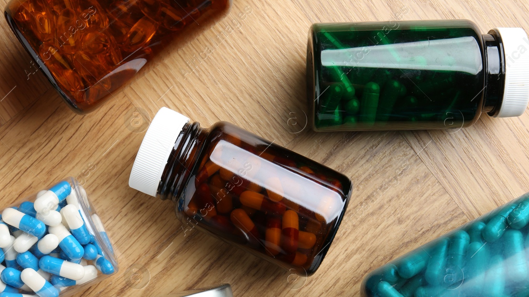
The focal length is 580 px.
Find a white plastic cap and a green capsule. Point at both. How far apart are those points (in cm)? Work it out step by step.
White plastic cap: at (156, 150), depth ≈ 25.4 cm
Green capsule: at (437, 263), depth ≈ 24.8 cm
Difference in the image plane ≈ 13.2 cm
Depth difference = 25.4 - 24.8 = 0.6 cm
Total distance = √(difference in the image plane² + depth difference²) = √(13.2² + 0.6²) = 13.2 cm
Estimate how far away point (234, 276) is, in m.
0.284
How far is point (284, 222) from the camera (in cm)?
24.8
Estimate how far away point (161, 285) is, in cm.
28.2
